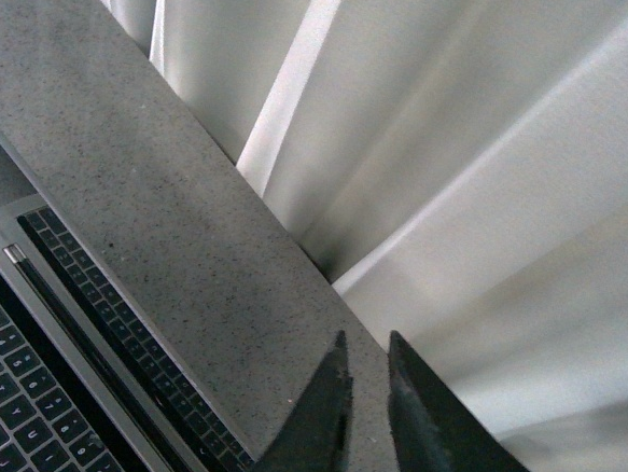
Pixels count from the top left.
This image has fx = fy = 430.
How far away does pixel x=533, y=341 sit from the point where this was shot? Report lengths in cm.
34.9
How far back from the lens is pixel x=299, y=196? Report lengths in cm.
44.4
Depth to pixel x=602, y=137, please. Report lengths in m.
0.224
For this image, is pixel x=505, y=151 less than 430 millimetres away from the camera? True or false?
true
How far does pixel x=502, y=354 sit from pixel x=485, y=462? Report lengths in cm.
35.6
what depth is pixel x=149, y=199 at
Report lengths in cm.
41.9
